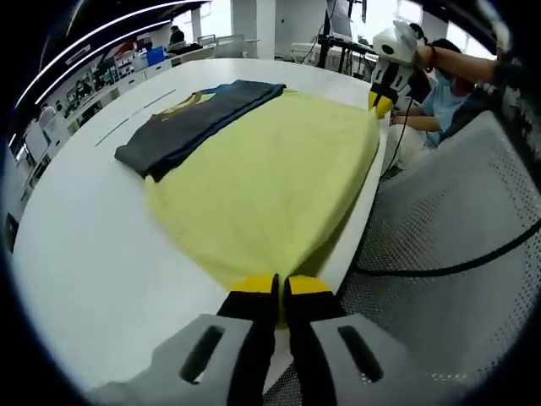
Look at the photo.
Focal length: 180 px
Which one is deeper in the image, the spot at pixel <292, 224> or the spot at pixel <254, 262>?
the spot at pixel <292, 224>
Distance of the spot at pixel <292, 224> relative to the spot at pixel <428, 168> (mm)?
approx. 165 millimetres
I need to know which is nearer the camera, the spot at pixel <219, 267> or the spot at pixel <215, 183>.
the spot at pixel <219, 267>
